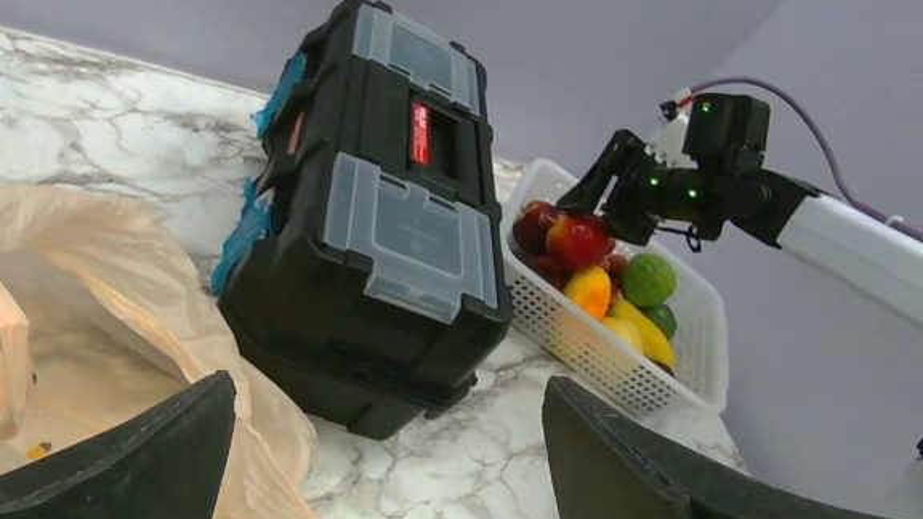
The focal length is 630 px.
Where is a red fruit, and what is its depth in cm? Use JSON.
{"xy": [540, 215], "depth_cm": 85.9}
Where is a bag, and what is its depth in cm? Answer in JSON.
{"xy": [60, 316], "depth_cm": 51.9}
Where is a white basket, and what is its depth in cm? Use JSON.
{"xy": [604, 361], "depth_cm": 75.7}
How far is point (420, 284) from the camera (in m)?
0.445
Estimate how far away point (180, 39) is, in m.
0.741
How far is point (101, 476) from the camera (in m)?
0.086
